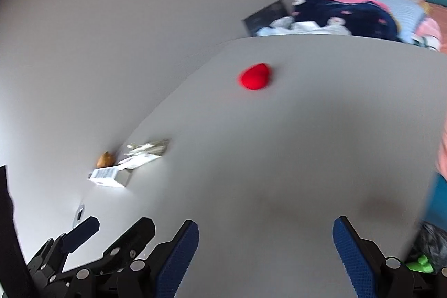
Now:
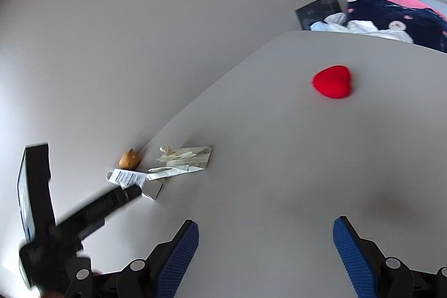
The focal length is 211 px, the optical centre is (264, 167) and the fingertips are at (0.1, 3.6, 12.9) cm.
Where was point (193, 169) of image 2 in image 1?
[153, 157]
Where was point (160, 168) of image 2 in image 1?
[127, 159]
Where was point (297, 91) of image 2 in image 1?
[226, 89]
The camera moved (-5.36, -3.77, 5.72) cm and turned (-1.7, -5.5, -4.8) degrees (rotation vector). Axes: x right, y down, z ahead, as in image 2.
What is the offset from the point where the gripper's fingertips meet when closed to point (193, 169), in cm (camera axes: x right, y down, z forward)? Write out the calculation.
Match in image 1: (153, 157)
Lens distortion: too large to triangulate
Depth by eye ~ 23.9 cm
Right of the camera ~ -8.3 cm
Down from the camera ~ 0.3 cm
Offset = (right, down, depth) - fingertips = (-8.3, 0.3, 23.9) - (0.1, 3.6, 12.9) = (-8.4, -3.3, 11.0) cm
Between the fingers? no
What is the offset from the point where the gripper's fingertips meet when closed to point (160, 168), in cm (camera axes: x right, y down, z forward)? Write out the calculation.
Match in image 1: (127, 159)
Lens distortion: too large to triangulate
Depth by eye ~ 23.1 cm
Right of the camera ~ -12.5 cm
Down from the camera ~ 0.1 cm
Offset = (right, down, depth) - fingertips = (-12.5, 0.1, 23.1) - (0.1, 3.6, 12.9) = (-12.6, -3.5, 10.2) cm
Between the fingers? no
